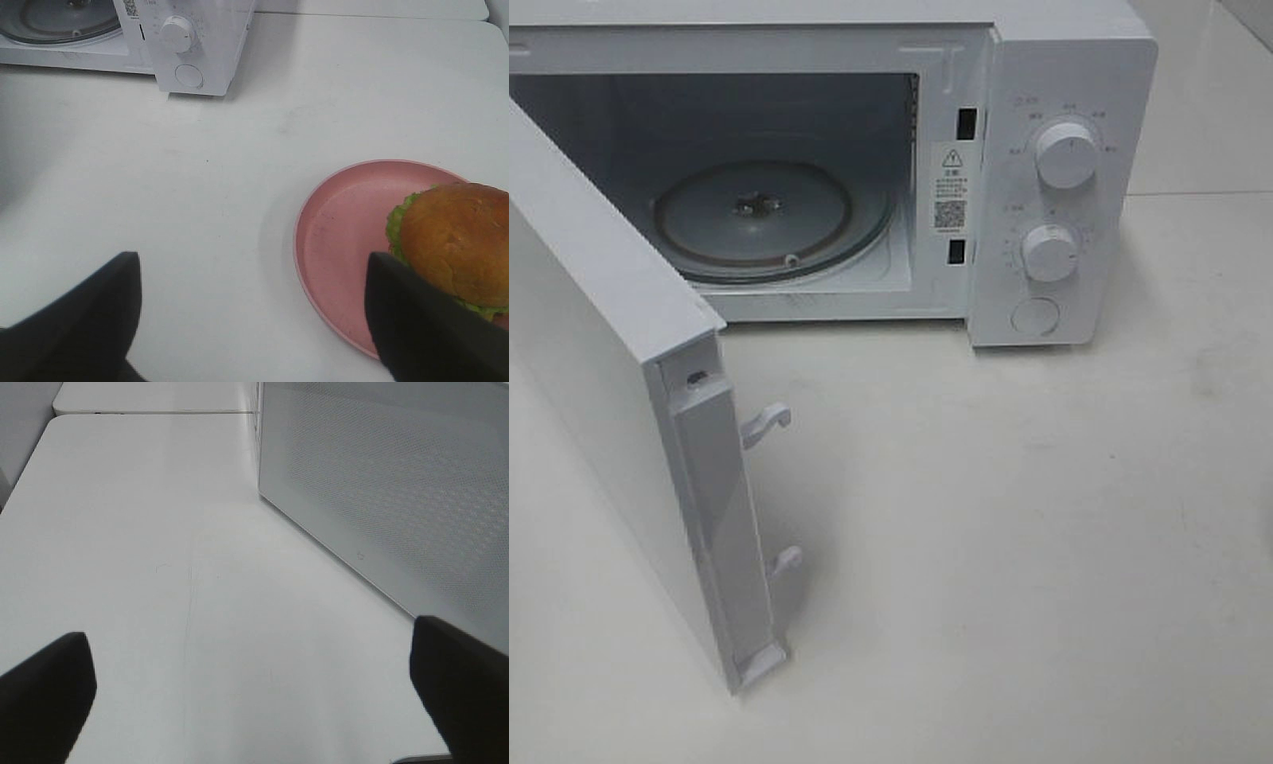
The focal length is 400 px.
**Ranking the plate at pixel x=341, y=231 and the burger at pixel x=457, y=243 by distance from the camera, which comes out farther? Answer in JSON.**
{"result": "plate"}

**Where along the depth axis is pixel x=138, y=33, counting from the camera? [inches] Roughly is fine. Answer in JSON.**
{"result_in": 19}

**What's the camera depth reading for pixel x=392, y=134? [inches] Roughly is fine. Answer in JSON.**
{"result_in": 19}

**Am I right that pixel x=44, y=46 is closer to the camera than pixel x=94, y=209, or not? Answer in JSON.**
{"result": false}

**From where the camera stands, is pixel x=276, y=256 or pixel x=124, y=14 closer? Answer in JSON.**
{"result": "pixel x=276, y=256"}

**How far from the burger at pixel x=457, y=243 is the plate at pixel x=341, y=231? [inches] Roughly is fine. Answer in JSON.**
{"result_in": 6}

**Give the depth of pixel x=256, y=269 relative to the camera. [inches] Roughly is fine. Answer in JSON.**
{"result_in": 15}

